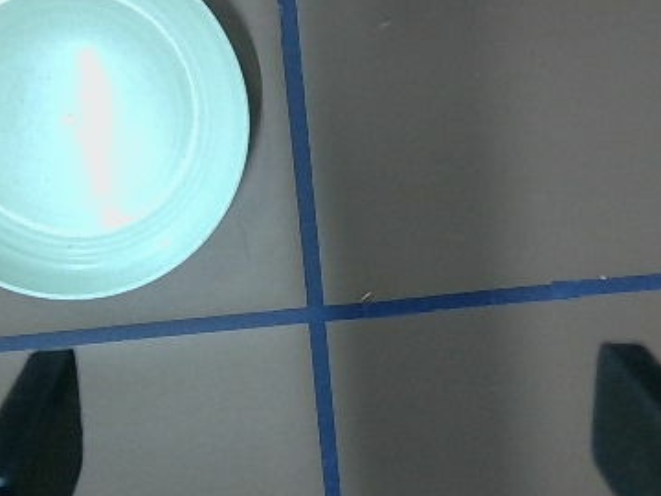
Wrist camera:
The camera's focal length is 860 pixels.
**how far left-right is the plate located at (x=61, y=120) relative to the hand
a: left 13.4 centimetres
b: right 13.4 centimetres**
a

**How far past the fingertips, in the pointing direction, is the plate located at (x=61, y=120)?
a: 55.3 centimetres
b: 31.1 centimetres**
b

